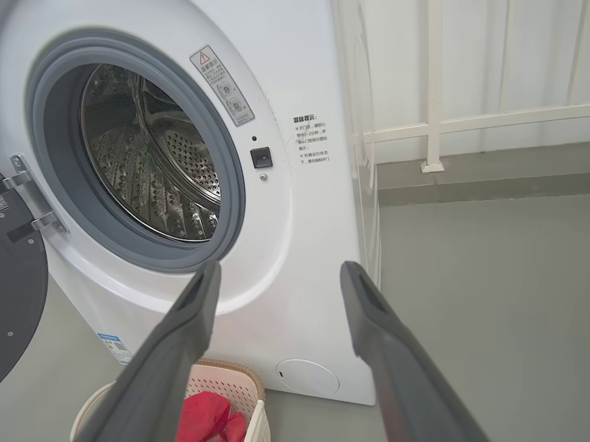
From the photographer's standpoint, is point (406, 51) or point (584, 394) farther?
point (406, 51)

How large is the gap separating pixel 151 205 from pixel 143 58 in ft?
1.371

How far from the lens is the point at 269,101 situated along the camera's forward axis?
0.883 ft

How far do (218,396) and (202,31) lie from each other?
1.607 ft

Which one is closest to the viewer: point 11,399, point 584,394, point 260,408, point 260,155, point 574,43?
point 260,155

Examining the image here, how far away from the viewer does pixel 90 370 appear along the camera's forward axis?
66.8 cm

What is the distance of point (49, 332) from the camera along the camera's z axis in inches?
32.47

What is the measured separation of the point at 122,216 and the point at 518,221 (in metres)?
0.987

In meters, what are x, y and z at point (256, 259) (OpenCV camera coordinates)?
(-0.049, 0.051, 0.393)

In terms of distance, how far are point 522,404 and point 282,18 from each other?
0.605m

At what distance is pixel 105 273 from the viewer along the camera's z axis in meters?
0.495

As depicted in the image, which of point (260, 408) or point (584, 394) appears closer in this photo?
point (260, 408)

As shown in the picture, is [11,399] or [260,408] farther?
[11,399]

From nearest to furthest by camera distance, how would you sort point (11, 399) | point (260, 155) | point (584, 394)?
point (260, 155) → point (584, 394) → point (11, 399)

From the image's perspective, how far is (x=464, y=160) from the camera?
106.8cm

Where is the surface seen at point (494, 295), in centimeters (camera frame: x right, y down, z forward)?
(42.4, 15.9, 65.8)

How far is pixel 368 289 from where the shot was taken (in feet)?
0.286

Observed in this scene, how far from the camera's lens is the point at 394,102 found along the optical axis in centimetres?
98.7

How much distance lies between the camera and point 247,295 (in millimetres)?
421

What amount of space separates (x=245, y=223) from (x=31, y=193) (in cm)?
34.7

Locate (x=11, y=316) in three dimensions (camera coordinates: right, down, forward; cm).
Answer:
(-42.1, 14.2, 40.3)

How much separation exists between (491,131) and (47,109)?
3.908ft

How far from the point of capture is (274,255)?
0.378 meters
